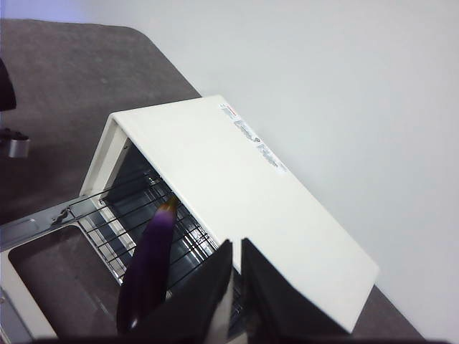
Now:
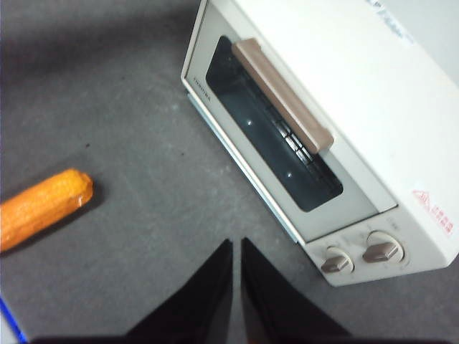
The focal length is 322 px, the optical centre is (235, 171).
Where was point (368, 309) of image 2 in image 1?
out of view
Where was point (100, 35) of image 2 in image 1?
out of view
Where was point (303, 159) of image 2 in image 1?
hidden
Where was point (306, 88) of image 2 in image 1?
[196, 217]
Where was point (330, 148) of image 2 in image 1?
hidden
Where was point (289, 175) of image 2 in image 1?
hidden
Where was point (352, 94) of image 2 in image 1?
[237, 219]
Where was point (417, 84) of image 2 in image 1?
[290, 207]
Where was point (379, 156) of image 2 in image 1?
hidden
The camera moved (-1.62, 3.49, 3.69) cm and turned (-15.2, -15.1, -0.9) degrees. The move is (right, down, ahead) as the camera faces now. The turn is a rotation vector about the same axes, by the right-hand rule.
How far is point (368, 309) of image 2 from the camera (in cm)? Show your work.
Same point in image 1: out of view, so can't triangulate
Depth by eye: about 45.8 cm
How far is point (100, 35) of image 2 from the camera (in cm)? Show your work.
Same point in image 1: out of view, so can't triangulate
Depth by eye: about 49.4 cm
